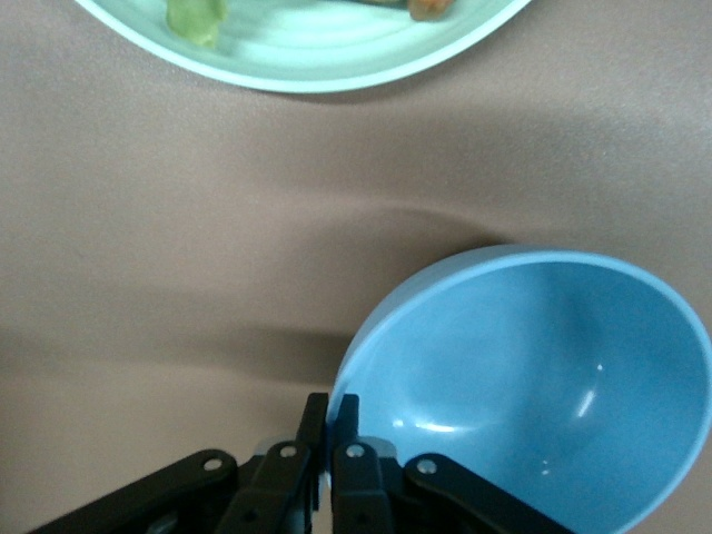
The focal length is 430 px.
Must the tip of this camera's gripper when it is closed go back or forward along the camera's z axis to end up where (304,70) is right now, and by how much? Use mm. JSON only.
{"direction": "back", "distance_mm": 24}

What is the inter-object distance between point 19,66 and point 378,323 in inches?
6.32

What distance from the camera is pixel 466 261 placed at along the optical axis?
0.139m

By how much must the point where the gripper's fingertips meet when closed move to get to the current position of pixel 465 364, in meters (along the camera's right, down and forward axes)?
(0.060, -0.019, 0.037)

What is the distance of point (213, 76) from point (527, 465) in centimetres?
20.5

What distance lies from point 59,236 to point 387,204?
0.139 metres

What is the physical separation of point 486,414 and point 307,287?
0.106 m

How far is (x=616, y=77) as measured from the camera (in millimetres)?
157

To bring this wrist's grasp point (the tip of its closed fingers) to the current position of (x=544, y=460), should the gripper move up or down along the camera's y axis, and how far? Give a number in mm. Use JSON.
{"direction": "down", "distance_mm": 24}

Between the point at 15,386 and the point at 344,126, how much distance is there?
0.663 feet

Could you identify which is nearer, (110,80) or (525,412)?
(110,80)

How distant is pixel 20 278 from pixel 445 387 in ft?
0.648

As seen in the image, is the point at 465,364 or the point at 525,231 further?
the point at 465,364

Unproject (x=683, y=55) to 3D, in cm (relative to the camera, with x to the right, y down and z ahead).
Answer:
(11.7, -7.8, 15.4)

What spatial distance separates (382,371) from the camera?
0.192 metres

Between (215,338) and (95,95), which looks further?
(215,338)

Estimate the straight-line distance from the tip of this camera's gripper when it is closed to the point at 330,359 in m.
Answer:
0.044

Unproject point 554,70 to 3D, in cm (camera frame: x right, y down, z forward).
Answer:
(7.1, -7.4, 15.7)

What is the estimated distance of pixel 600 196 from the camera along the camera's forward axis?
0.173 meters

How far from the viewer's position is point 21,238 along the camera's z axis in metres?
0.181

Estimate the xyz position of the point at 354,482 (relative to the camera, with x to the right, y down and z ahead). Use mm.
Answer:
(-1, 49, 100)

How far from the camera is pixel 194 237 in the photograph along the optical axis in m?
0.181

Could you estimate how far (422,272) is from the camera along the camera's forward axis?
163 mm

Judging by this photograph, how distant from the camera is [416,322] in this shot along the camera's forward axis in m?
0.189

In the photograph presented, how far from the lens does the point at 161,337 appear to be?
0.651 feet
